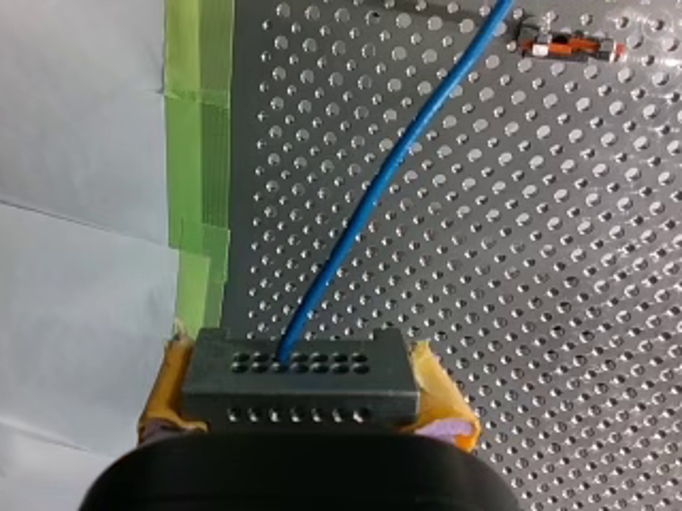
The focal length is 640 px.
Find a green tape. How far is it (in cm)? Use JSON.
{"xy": [199, 248], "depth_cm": 51.2}
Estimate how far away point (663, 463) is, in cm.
49.1
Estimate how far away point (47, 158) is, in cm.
51.8
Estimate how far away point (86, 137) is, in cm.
50.1
